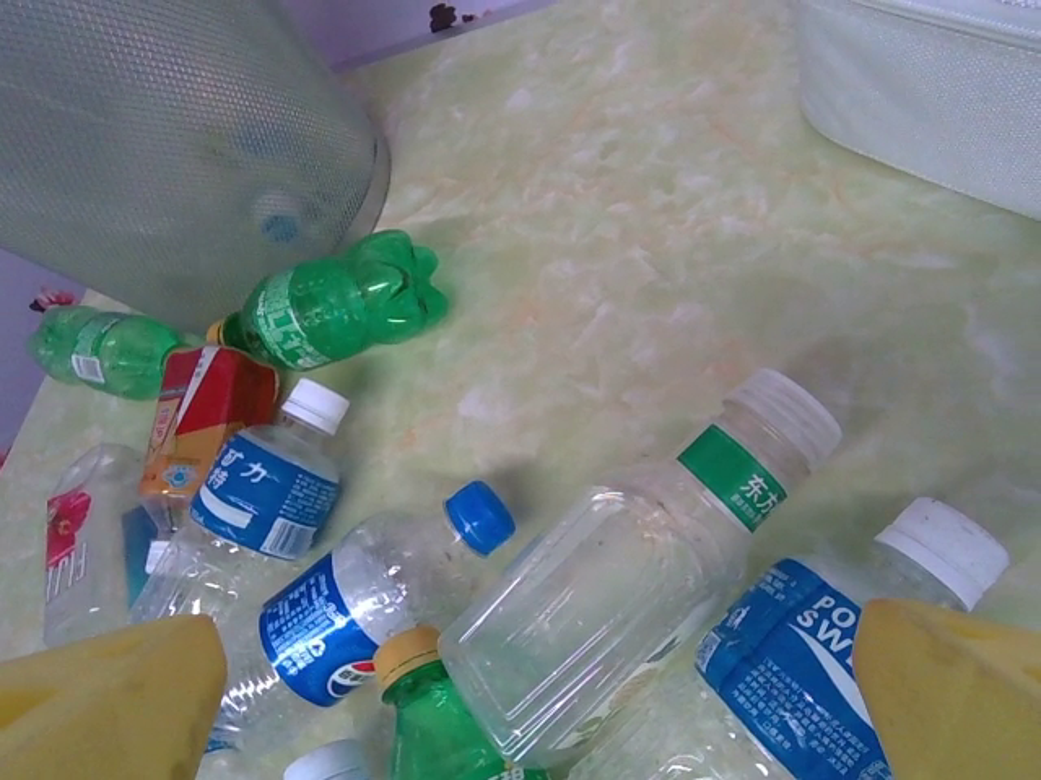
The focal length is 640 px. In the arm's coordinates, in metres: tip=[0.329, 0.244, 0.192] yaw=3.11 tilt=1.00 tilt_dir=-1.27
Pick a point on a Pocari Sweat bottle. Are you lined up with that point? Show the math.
Pocari Sweat bottle: pixel (768, 707)
Going straight down, the gripper lands at: (715, 679)
Gap right in the picture: about 0.014 m
Gap up in the picture: about -0.009 m
Picture right, in the arm's axes = (cos(yaw), sin(yaw)) = (cos(3.11), sin(3.11)) = (-1.000, 0.032)
Picture up, in the arm's axes = (-sin(yaw), cos(yaw)) = (-0.032, -1.000)
Move = gap right * picture right + gap up * picture up = 0.014 * (-1.000, 0.032) + (-0.009) * (-0.032, -1.000) = (-0.014, 0.009) m
New position = tip + move = (0.329, 0.244) + (-0.014, 0.009) = (0.315, 0.253) m
Distance to move = sqrt((-0.014)^2 + 0.009^2) = 0.017 m
Lined up (within 0.02 m)? 0.017 < 0.02, so yes
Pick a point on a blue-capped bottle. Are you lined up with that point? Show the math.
Blue-capped bottle: pixel (402, 572)
Going straight down, the gripper lands at: (715, 679)
Gap right in the picture: about -0.122 m
Gap up in the picture: about 0.045 m
Picture right, in the arm's axes = (cos(yaw), sin(yaw)) = (cos(3.11), sin(3.11)) = (-1.000, 0.032)
Picture up, in the arm's axes = (-sin(yaw), cos(yaw)) = (-0.032, -1.000)
Move = gap right * picture right + gap up * picture up = -0.122 * (-1.000, 0.032) + 0.045 * (-0.032, -1.000) = (0.121, -0.049) m
New position = tip + move = (0.329, 0.244) + (0.121, -0.049) = (0.450, 0.195) m
Distance to move = sqrt(0.121^2 + (-0.049)^2) = 0.131 m
Lined up (within 0.02 m)? 0.131 >= 0.02, so no
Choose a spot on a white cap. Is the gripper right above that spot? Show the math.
White cap: pixel (931, 532)
Going straight down, the gripper lands at: (715, 679)
Gap right in the picture: about 0.067 m
Gap up in the picture: about 0.038 m
Picture right, in the arm's axes = (cos(yaw), sin(yaw)) = (cos(3.11), sin(3.11)) = (-1.000, 0.032)
Picture up, in the arm's axes = (-sin(yaw), cos(yaw)) = (-0.032, -1.000)
Move = gap right * picture right + gap up * picture up = 0.067 * (-1.000, 0.032) + 0.038 * (-0.032, -1.000) = (-0.068, -0.036) m
New position = tip + move = (0.329, 0.244) + (-0.068, -0.036) = (0.261, 0.208) m
Distance to move = sqrt((-0.068)^2 + (-0.036)^2) = 0.077 m
Lined up (within 0.02 m)? 0.077 >= 0.02, so no
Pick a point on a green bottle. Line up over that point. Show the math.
Green bottle: pixel (313, 316)
Going straight down, the gripper lands at: (715, 679)
Gap right in the picture: about -0.187 m
Gap up in the picture: about 0.188 m
Picture right, in the arm's axes = (cos(yaw), sin(yaw)) = (cos(3.11), sin(3.11)) = (-1.000, 0.032)
Picture up, in the arm's axes = (-sin(yaw), cos(yaw)) = (-0.032, -1.000)
Move = gap right * picture right + gap up * picture up = -0.187 * (-1.000, 0.032) + 0.188 * (-0.032, -1.000) = (0.181, -0.194) m
New position = tip + move = (0.329, 0.244) + (0.181, -0.194) = (0.510, 0.050) m
Distance to move = sqrt(0.181^2 + (-0.194)^2) = 0.265 m
Lined up before moving (within 0.02 m)? 0.265 >= 0.02, so no
